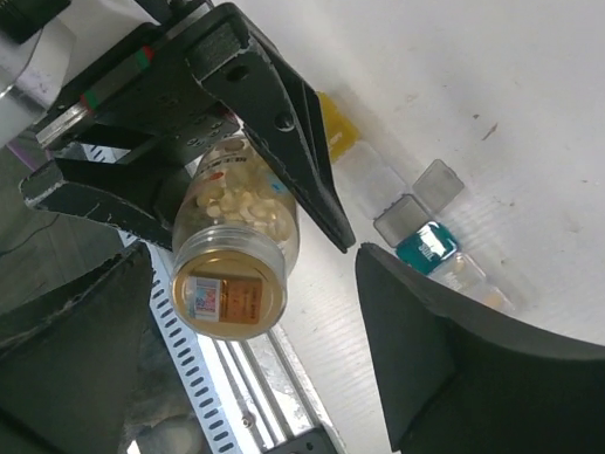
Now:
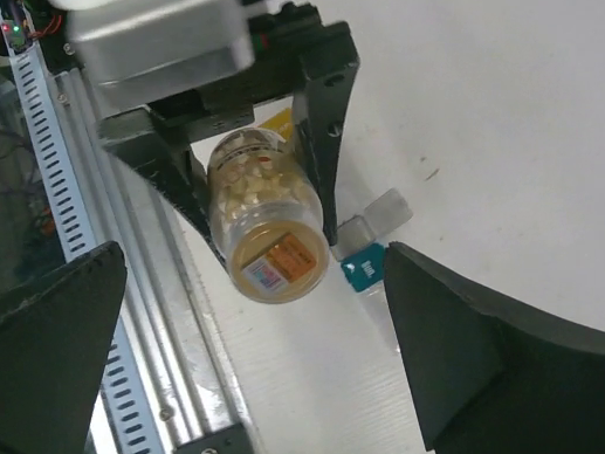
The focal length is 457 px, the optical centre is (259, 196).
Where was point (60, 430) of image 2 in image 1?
on the gripper
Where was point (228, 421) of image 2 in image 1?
[309, 425]
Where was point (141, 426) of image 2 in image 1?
[226, 433]
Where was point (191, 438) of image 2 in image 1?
[275, 443]
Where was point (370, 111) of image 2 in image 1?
[407, 75]
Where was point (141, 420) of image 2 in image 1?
[226, 427]
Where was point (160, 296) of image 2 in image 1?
hidden
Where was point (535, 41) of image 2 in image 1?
out of view
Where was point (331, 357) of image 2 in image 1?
hidden
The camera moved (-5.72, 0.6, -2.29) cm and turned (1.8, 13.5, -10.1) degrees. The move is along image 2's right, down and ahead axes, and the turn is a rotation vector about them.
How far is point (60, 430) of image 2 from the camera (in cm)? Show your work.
In image 1: it moves with the camera, so can't triangulate
Depth by eye ≈ 9.9 cm
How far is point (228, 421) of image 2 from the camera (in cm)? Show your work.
In image 1: (309, 425)
Lens distortion: small
Without the rotation = (309, 425) rotated by (-1.8, -13.5, 10.1) degrees = (158, 442)
Disparity in x = 158 - 228 = -70 px
Pixels from centre = 158 - 259 = -101 px
Depth = (focal length * move right - pixels from centre * move ahead) / disparity = (457 * (-5.72) - (-101) * (-2.29)) / (-70) = (-2614.04 - 231.29) / (-70) = -2845.33 / (-70) = 40.6 cm
